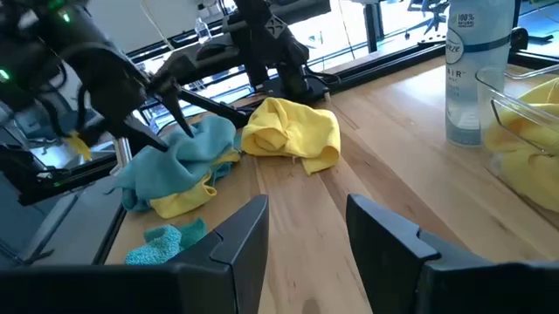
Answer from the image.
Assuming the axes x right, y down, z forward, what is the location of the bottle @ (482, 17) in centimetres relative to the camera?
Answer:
(19.5, -13.8, 27.8)
